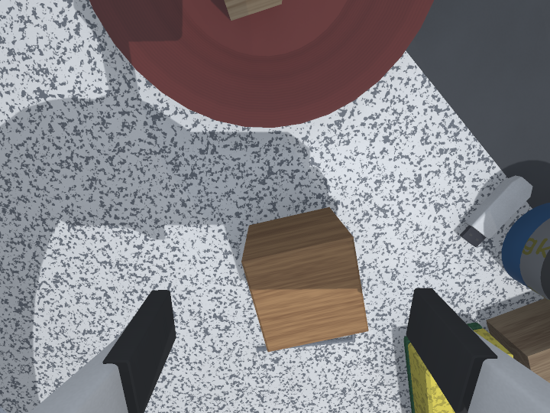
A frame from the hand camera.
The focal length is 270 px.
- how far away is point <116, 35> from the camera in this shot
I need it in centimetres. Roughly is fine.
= 14
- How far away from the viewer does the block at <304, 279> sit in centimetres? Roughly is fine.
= 13
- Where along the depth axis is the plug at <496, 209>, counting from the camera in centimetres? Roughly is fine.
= 18
